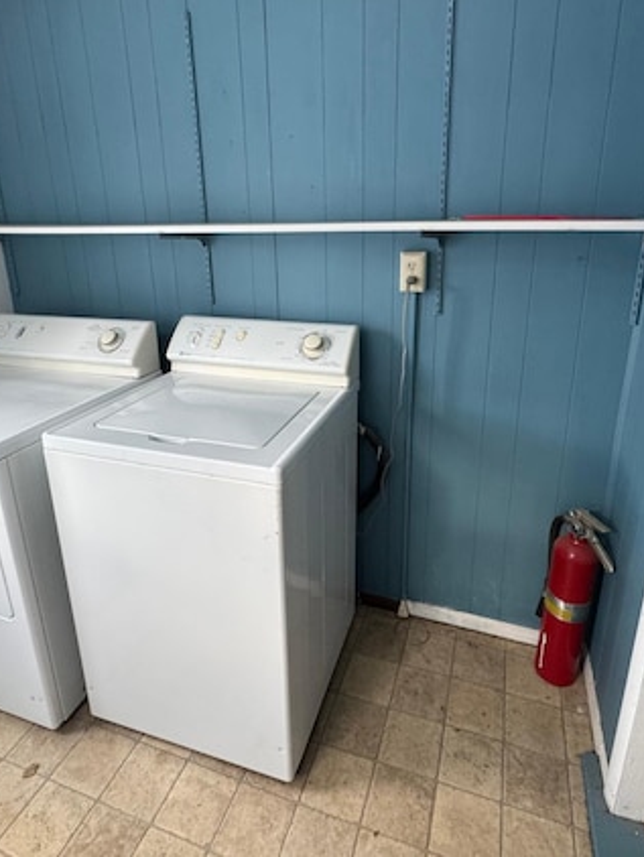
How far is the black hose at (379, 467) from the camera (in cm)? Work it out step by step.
Edges: (361, 421), (360, 514)
Physical span ≈ 32.7 cm
Span in pixels = √((361 − 360)² + (514 − 421)²) = 93 px
Focal length ≈ 520 px
Depth = focal length × physical span ÷ span in pixels = 520 × 32.7 ÷ 93 = 182.8 cm
